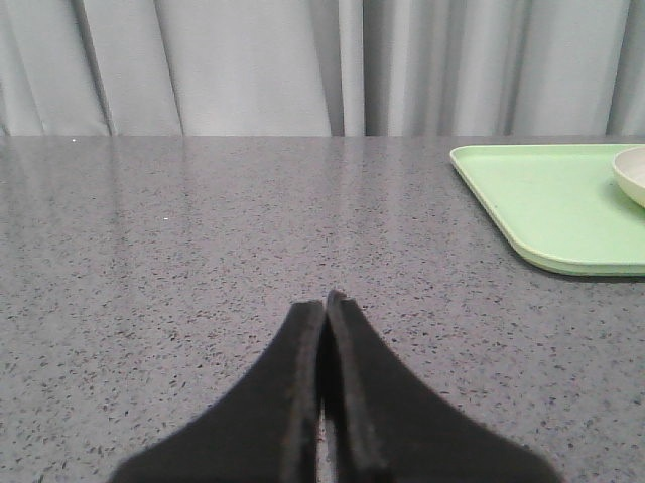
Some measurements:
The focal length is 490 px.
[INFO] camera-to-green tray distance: 401 mm
